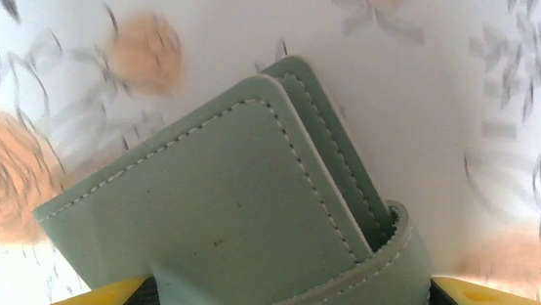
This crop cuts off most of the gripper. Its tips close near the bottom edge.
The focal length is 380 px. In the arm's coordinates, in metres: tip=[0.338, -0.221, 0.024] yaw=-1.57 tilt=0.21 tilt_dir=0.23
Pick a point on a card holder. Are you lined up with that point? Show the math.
Card holder: pixel (229, 215)
Spot straight below the gripper: (288, 296)
Offset right in the image ≈ -0.011 m
Offset up in the image ≈ 0.027 m
Image right, in the arm's axes = (cos(yaw), sin(yaw)) = (cos(-1.57), sin(-1.57)) = (0.001, -1.000)
Image up, in the arm's axes = (-sin(yaw), cos(yaw)) = (1.000, 0.001)
Move = offset right * image right + offset up * image up = -0.011 * (0.001, -1.000) + 0.027 * (1.000, 0.001) = (0.027, 0.011) m
Target = tip + move = (0.338, -0.221) + (0.027, 0.011) = (0.365, -0.210) m
Length of the move = sqrt(0.027^2 + 0.011^2) = 0.029 m
Lined up (within 0.02 m)? 0.029 >= 0.02, so no
